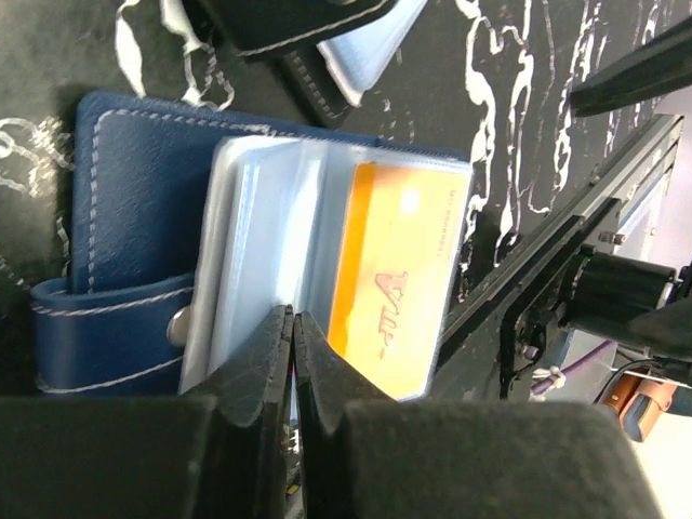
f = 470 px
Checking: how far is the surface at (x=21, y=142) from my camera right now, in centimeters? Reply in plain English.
The distance from the camera to the surface at (x=21, y=142) is 8.5 centimeters.
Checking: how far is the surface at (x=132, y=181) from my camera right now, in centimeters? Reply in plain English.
The distance from the camera to the surface at (x=132, y=181) is 9.8 centimeters.
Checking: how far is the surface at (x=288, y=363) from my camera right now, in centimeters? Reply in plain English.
The distance from the camera to the surface at (x=288, y=363) is 9.9 centimeters.
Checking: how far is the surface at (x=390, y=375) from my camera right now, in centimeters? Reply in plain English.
The distance from the camera to the surface at (x=390, y=375) is 18.1 centimeters.
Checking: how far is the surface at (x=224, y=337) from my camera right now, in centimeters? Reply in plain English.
The distance from the camera to the surface at (x=224, y=337) is 10.5 centimeters.
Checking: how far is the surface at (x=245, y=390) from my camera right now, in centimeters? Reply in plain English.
The distance from the camera to the surface at (x=245, y=390) is 8.0 centimeters.
